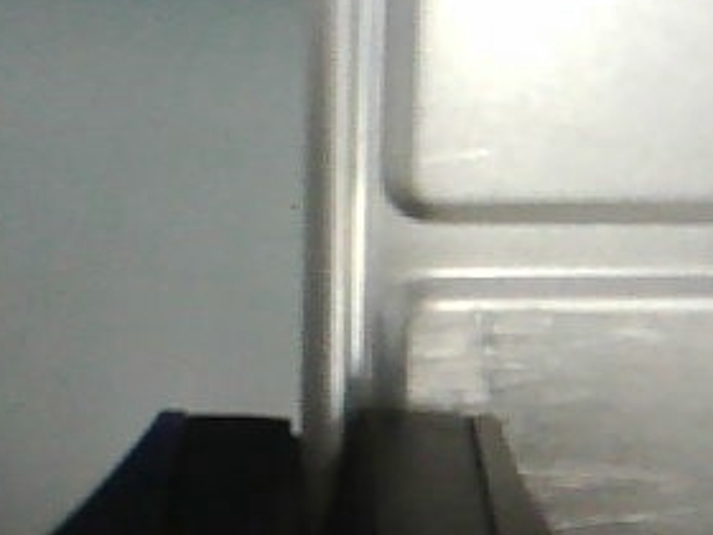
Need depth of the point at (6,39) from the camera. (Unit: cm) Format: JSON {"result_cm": 93.3}
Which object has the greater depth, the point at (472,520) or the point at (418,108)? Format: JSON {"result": "point at (418,108)"}
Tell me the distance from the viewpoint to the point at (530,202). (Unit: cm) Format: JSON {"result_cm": 12.3}
